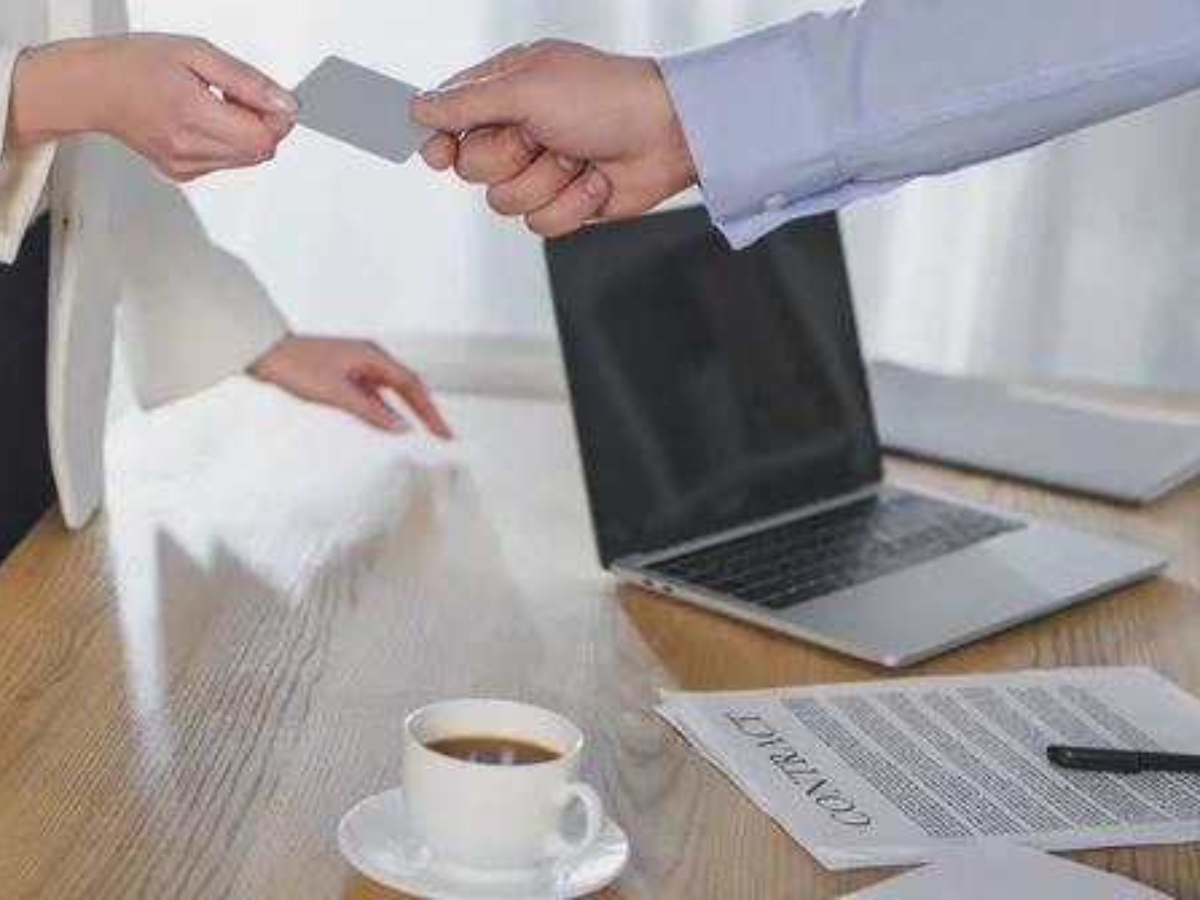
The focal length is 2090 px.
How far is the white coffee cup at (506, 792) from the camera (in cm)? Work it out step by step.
Endpoints: (402, 797), (600, 797)
Physical span: about 9.1 cm
Span in pixels = 600 - 402 = 198 px
Depth = focal length * physical span / span in pixels = 2090 * 9.1 / 198 = 96.1 cm
